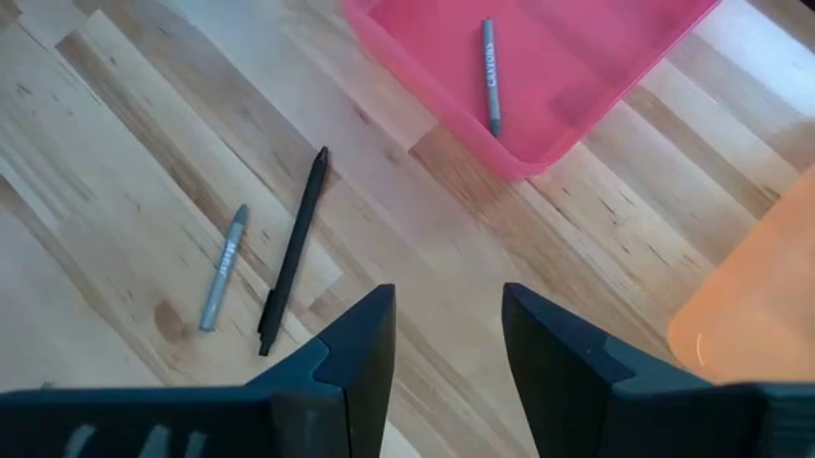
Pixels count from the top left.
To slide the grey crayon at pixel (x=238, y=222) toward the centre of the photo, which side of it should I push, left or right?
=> left
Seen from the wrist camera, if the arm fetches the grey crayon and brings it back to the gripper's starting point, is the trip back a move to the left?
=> no
